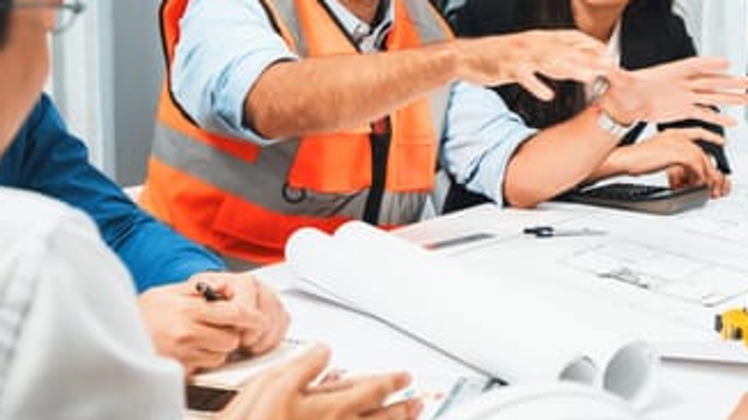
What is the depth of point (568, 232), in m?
1.752
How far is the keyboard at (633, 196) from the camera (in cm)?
197.2
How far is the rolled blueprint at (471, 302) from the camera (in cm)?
125.2
